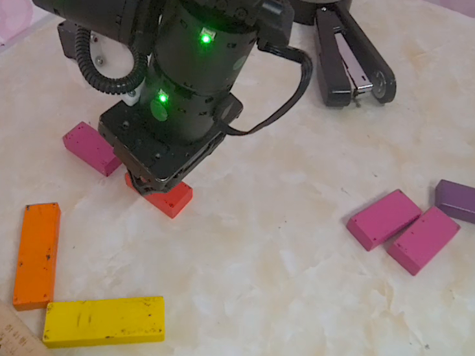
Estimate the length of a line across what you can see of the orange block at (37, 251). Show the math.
Real size ≈ 8.8 cm
Edge pixels: (32, 309), (43, 203)
Apparent size = √((43 - 32)² + (309 - 203)²) = 107 px
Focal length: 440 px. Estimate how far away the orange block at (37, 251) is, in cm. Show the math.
Depth = focal length × real size / apparent size = 440 × 8.8 / 107 = 36.2 cm
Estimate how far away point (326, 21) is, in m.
0.525
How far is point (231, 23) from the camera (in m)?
0.205
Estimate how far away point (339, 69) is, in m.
0.476
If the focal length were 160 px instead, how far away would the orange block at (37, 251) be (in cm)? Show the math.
Depth = focal length × real size / apparent size = 160 × 8.8 / 107 = 13.2 cm
